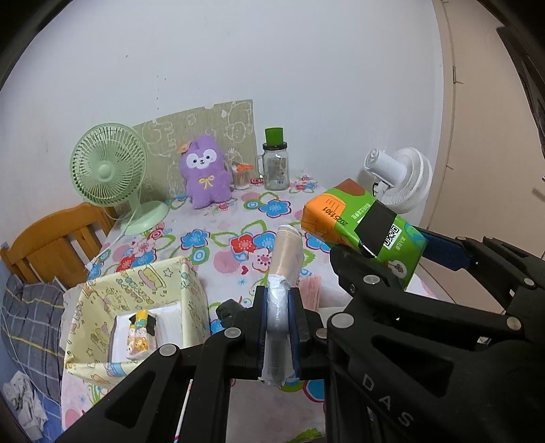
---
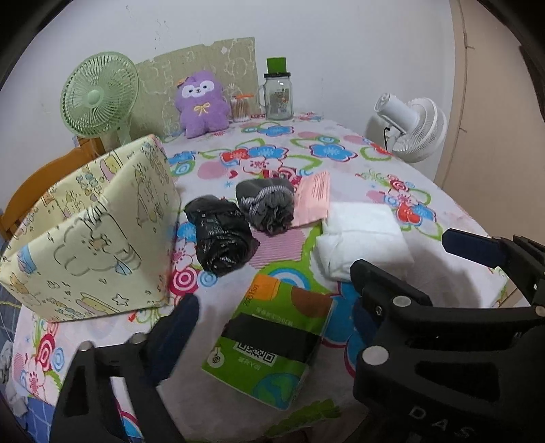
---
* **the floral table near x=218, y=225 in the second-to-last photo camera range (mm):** 506
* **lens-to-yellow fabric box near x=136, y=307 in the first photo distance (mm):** 284
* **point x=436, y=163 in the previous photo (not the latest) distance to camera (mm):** 914
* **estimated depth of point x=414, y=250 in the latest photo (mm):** 168
